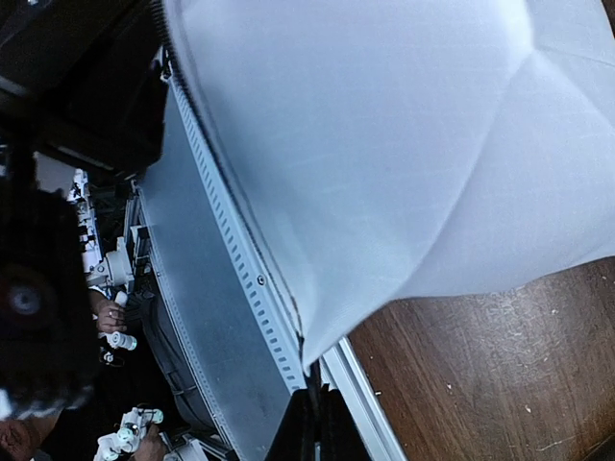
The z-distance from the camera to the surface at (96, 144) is 3.5 in.
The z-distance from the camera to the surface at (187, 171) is 17.1 in.
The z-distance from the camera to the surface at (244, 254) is 13.4 in.
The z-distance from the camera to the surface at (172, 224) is 21.0 in.
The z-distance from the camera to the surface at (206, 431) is 32.0 in.
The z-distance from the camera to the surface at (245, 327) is 14.9 in.
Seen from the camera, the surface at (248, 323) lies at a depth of 14.5 in.
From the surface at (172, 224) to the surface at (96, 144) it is 18.8 in.
